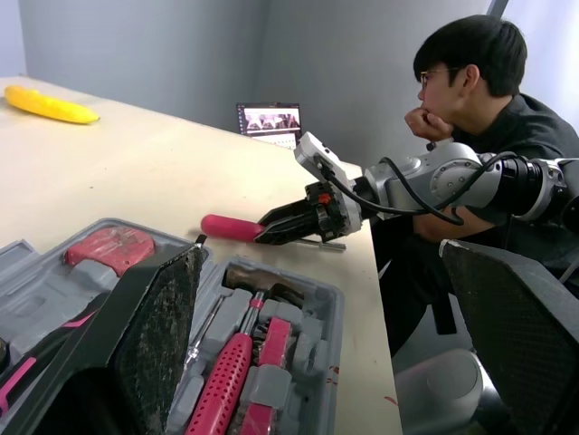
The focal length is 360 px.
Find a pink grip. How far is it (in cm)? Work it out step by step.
Position in the image: (218, 401)
Endpoints: (208, 380), (240, 393)
Size in pixels = sqrt((240 - 208)^2 + (393 - 380)^2) = 35 px
Actual size: about 2.2 cm
Distance = focal length * actual size / size in pixels = 360 * 2.2 / 35 = 22.6 cm
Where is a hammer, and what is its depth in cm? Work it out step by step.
Position in the image: (240, 276)
Endpoints: (226, 273), (303, 295)
Size in pixels = sqrt((303 - 226)^2 + (295 - 273)^2) = 80 px
Actual size: about 7.1 cm
Distance = focal length * actual size / size in pixels = 360 * 7.1 / 80 = 31.9 cm
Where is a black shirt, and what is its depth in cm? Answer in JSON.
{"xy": [527, 129], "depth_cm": 79.5}
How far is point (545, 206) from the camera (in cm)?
33.6
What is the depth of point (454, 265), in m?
0.10
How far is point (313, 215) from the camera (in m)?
0.38
